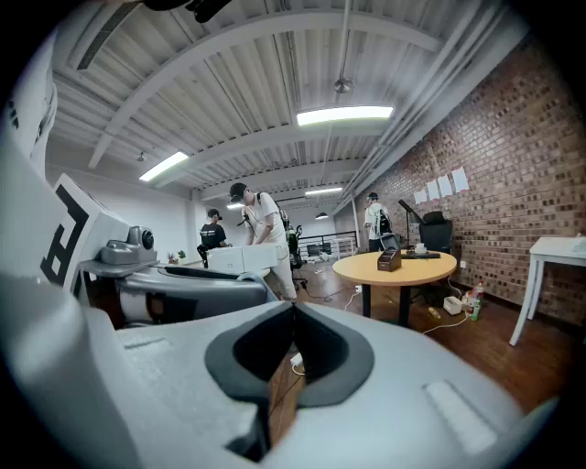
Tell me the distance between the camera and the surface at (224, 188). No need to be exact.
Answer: 388 centimetres
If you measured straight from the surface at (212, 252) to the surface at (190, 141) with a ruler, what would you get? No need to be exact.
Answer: 239 centimetres
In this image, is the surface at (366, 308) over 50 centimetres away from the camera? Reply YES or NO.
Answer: YES
